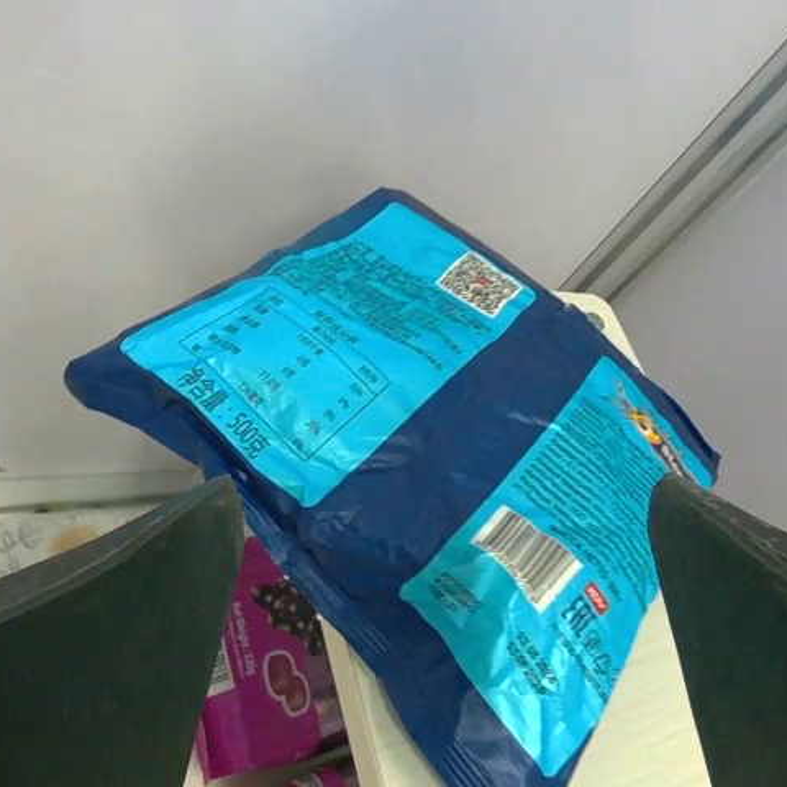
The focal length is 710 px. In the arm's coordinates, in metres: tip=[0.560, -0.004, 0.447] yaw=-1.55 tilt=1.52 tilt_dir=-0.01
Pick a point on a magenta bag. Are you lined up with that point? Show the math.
Magenta bag: at (274, 720)
Going straight down, the gripper lands at: (319, 610)
Offset right in the picture ~ 0.050 m, ignoring height (the point only appears left of the landing spot because of the viewpoint)
Offset up in the picture ~ 0.021 m, ignoring height (the point only appears below the landing spot because of the viewpoint)
Picture right, in the arm's axes = (cos(yaw), sin(yaw)) = (cos(-1.55), sin(-1.55)) = (0.021, -1.000)
Picture up, in the arm's axes = (-sin(yaw), cos(yaw)) = (1.000, 0.021)
Move = offset right * picture right + offset up * picture up = 0.050 * (0.021, -1.000) + 0.021 * (1.000, 0.021) = (0.022, -0.050) m
Goal = tip + move = (0.560, -0.004) + (0.022, -0.050) = (0.582, -0.054) m
Distance to move = sqrt(0.022**2 + (-0.050)**2) = 0.055 m
Lined up (within 0.02 m)? 0.055 >= 0.02, so no
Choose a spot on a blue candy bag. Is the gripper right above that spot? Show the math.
Blue candy bag: at (438, 433)
Going straight down, the gripper lands at: (319, 610)
Offset right in the picture ~ 0.026 m
Offset up in the picture ~ 0.056 m
Picture right, in the arm's axes = (cos(yaw), sin(yaw)) = (cos(-1.55), sin(-1.55)) = (0.021, -1.000)
Picture up, in the arm's axes = (-sin(yaw), cos(yaw)) = (1.000, 0.021)
Move = offset right * picture right + offset up * picture up = 0.026 * (0.021, -1.000) + 0.056 * (1.000, 0.021) = (0.057, -0.025) m
Goal = tip + move = (0.560, -0.004) + (0.057, -0.025) = (0.617, -0.029) m
Distance to move = sqrt(0.057**2 + (-0.025)**2) = 0.062 m
Lined up (within 0.02 m)? 0.062 >= 0.02, so no
